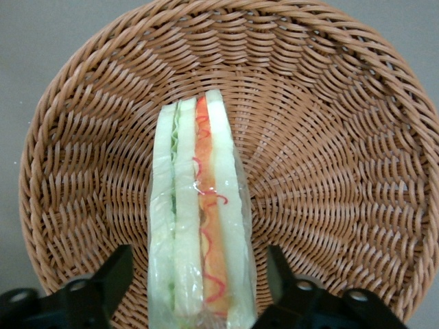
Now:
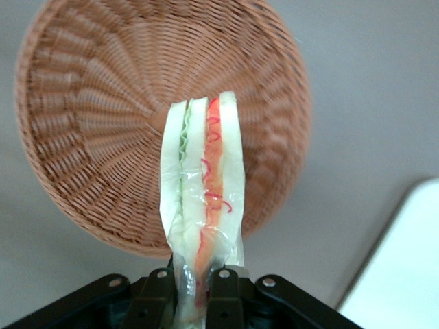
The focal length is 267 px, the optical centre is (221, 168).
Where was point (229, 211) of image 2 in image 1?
moved
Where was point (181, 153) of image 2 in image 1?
moved
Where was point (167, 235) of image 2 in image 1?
moved
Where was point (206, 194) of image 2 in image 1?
moved
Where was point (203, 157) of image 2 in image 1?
moved
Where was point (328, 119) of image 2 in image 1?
hidden
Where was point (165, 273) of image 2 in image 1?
on the gripper
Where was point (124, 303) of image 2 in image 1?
on the gripper
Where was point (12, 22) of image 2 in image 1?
[40, 33]
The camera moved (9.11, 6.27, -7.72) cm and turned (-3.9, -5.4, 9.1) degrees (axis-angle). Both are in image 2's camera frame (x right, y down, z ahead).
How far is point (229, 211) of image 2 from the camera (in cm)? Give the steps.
In image 1: it moved, so can't triangulate
Depth ≈ 15.0 cm
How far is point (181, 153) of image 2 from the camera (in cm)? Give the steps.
In image 1: it moved, so can't triangulate
Depth ≈ 16.7 cm
